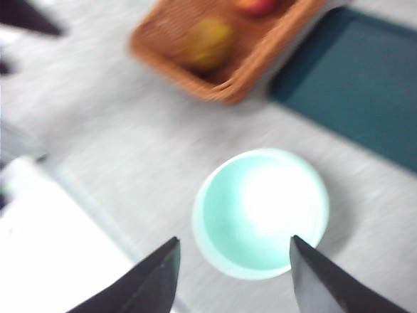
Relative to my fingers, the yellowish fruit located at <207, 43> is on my left.
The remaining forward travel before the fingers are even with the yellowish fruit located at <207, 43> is 32.0 centimetres.
